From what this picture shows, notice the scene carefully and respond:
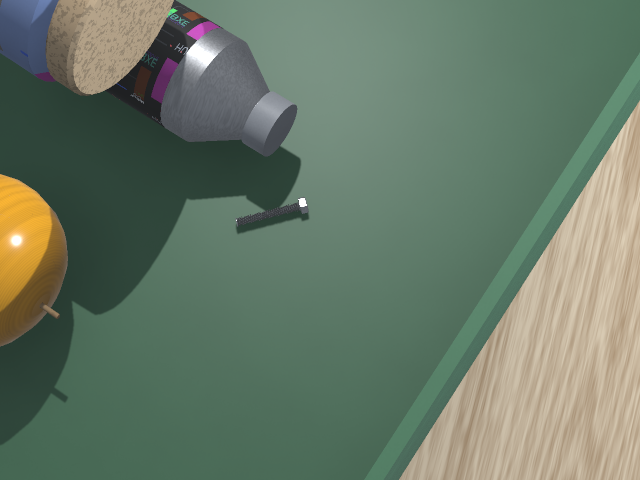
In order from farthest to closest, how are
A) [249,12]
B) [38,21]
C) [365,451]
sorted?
[249,12] → [365,451] → [38,21]

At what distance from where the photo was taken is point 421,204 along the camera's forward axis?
546mm

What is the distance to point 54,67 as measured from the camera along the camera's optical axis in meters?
0.46

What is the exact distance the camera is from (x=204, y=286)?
0.53 m

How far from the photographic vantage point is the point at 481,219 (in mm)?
543

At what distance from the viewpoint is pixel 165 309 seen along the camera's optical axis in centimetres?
53.0

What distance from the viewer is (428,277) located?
0.53 meters

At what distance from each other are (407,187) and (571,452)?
6.09 inches

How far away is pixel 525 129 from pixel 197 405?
0.727 ft

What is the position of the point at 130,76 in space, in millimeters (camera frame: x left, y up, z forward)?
(93, 80, 521)

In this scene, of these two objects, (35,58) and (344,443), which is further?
(344,443)

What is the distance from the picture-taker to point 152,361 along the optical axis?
52.2 cm

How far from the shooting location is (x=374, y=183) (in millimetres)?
551

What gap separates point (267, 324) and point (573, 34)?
230mm

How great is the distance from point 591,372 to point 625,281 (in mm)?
51

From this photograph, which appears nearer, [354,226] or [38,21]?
[38,21]

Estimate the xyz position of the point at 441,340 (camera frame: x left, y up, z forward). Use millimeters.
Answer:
(-60, -49, 522)
